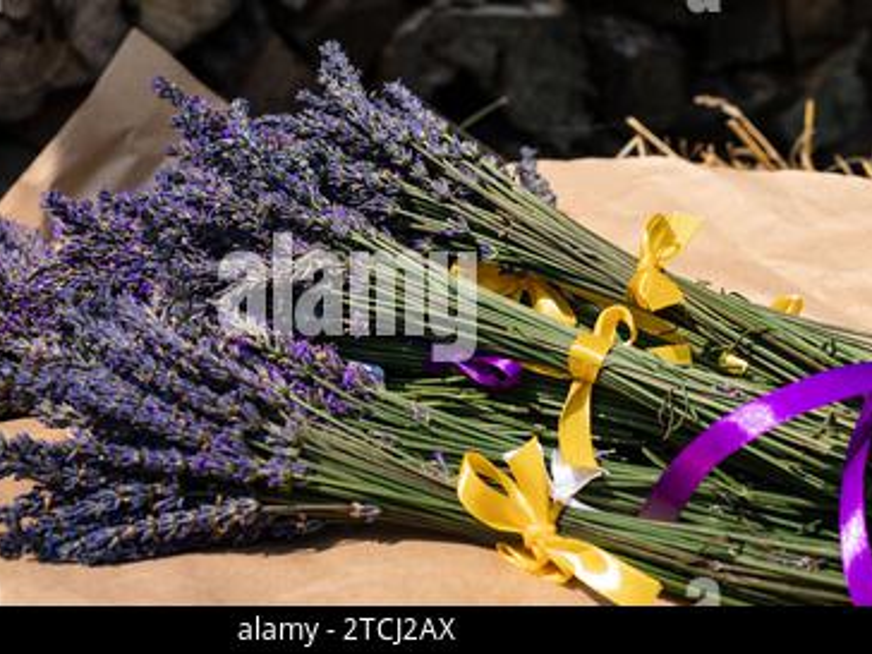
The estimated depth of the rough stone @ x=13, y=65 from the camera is 173.2 cm.
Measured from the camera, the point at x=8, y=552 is 94.6 cm away.
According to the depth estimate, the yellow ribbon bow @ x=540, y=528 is 95.7 cm from the camera.
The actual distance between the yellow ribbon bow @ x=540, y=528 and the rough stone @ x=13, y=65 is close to 90.0 cm.
